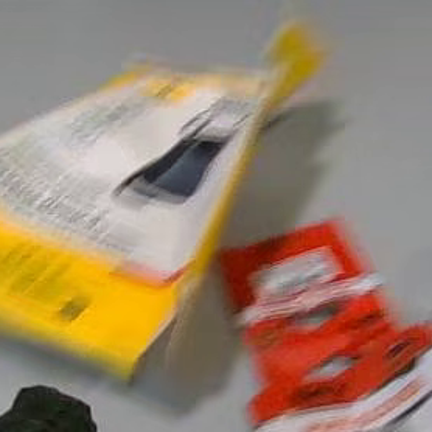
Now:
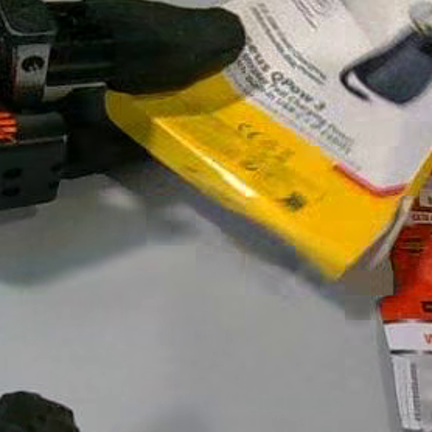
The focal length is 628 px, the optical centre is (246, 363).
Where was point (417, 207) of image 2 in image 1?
[257, 301]
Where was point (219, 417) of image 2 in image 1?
out of view
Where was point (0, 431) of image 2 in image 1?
on the gripper
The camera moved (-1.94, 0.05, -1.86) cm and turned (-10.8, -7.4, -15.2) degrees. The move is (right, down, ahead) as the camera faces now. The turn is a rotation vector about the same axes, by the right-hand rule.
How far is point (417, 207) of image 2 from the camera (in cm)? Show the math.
In image 1: (257, 301)
Lens distortion: small
With the camera's turn undone = (257, 301) rotated by (10.8, 7.4, 15.2) degrees = (373, 194)
Disparity in x = 373 - 417 = -44 px
Pixels from centre = 373 - 246 = 127 px
Depth = (focal length * move right - pixels from centre * move ahead) / disparity = (628 * (-1.94) - 127 * (-1.86)) / (-44) = (-1218.32 - (-236.22)) / (-44) = -982.1 / (-44) = 22.3 cm
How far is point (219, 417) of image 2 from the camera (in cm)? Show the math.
In image 1: out of view, so can't triangulate
Depth: about 18.9 cm
